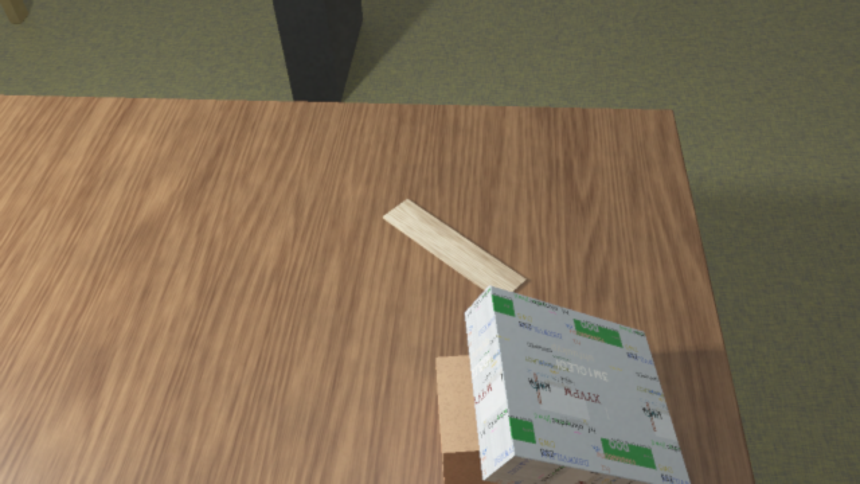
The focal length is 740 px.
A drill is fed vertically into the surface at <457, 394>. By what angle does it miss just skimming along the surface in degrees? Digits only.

90

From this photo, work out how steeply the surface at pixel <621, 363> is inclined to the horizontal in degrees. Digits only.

30

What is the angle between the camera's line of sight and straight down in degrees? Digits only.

42

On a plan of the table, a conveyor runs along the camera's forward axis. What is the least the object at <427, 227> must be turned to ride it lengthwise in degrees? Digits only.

43

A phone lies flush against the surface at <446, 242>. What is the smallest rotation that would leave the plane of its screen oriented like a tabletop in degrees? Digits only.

0

